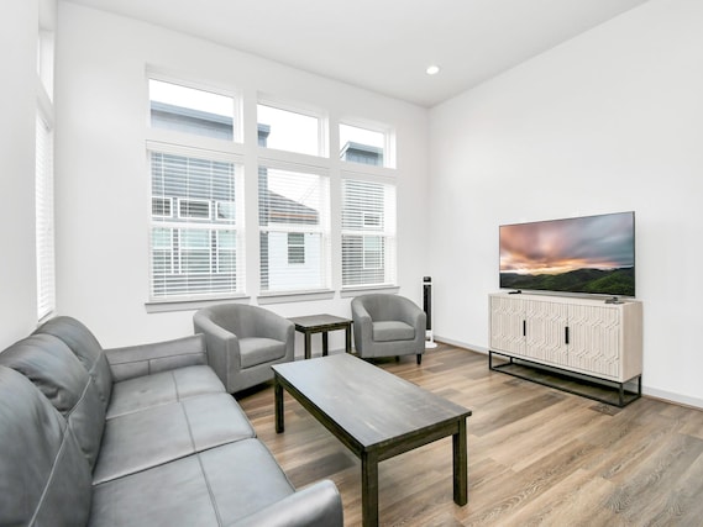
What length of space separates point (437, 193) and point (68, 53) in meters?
4.29

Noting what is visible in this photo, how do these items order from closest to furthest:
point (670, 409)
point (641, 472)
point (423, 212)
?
point (641, 472) → point (670, 409) → point (423, 212)

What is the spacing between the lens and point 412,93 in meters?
4.75

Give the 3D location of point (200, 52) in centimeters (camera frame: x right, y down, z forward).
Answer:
(-153, -214, 360)

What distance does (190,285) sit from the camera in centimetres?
364

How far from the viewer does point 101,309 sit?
125 inches

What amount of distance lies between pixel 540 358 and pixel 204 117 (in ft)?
13.9

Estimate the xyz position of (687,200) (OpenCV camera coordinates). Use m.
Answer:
(2.74, -0.52, 2.85)

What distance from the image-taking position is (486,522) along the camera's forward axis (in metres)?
1.65

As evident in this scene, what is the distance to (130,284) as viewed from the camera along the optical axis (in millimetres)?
3291

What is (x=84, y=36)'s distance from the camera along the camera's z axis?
309 centimetres

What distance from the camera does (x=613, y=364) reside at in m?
2.91

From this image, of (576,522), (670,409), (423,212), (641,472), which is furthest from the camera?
(423,212)

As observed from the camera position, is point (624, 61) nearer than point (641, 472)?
No

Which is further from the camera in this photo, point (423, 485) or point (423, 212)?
point (423, 212)

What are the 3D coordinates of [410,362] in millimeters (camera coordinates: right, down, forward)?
(710, 1177, 4201)

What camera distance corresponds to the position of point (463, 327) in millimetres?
4732

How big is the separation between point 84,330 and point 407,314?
3171 mm

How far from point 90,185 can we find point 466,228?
4138 millimetres

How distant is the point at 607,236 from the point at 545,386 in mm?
1495

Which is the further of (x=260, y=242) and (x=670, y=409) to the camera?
(x=260, y=242)

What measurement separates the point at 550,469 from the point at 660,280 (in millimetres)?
2072

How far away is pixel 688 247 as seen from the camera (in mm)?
2851
